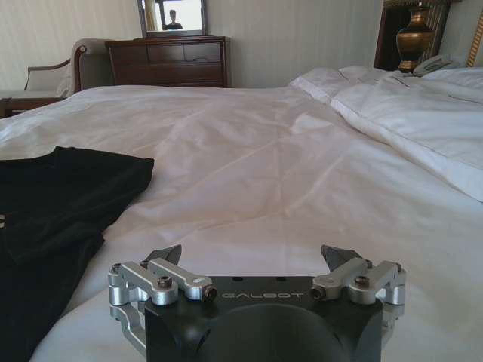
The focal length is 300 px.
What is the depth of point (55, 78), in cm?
325.3
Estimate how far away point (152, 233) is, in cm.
34.0
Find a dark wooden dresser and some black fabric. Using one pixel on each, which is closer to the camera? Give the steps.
Dark wooden dresser: at (179, 60), depth ~ 282.1 cm
Black fabric: at (61, 196), depth ~ 45.1 cm
Compare the depths: 45.1 < 282.1
Closer to the camera: black fabric
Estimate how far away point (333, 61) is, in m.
3.169
